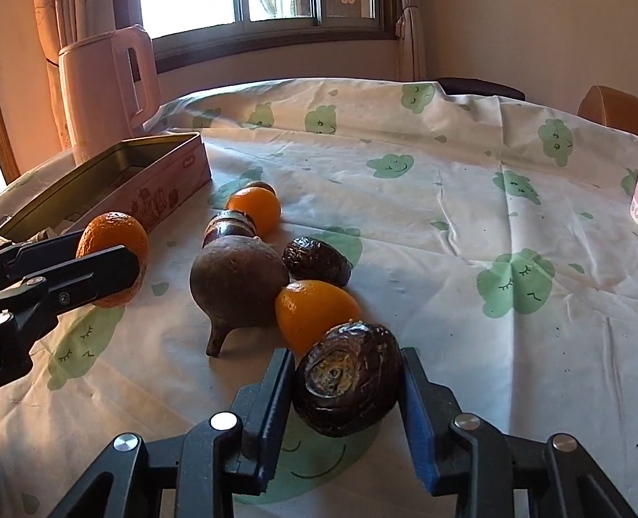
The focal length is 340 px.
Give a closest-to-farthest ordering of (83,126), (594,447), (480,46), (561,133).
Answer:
(594,447) < (561,133) < (83,126) < (480,46)

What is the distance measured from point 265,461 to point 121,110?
550 mm

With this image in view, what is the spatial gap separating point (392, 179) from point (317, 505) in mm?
259

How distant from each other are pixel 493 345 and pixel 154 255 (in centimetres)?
22.6

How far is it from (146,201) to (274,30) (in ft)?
5.100

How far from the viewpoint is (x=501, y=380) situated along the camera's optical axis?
0.414 ft

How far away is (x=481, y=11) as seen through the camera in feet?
5.430

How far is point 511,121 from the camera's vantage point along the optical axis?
0.315 meters

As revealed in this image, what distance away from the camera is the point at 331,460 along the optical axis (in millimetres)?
110

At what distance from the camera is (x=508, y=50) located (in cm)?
170.4

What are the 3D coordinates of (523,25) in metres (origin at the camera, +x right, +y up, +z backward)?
(1.324, 1.589, -1.523)

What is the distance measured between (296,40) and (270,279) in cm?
170.2

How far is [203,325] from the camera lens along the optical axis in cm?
17.0

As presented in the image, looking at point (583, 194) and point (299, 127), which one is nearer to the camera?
point (583, 194)

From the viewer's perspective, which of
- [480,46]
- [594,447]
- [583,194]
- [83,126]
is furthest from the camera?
[480,46]

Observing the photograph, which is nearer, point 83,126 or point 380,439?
point 380,439

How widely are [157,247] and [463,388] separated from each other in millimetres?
223

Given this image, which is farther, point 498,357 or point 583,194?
point 583,194

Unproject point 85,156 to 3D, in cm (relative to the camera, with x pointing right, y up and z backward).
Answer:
(-38.3, 16.8, -43.1)

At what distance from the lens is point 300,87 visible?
42.5 cm

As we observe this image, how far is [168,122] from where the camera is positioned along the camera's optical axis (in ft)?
1.619

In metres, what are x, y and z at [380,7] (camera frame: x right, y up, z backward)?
(0.380, 1.703, -1.766)

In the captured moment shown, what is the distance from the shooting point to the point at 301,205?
0.262 metres
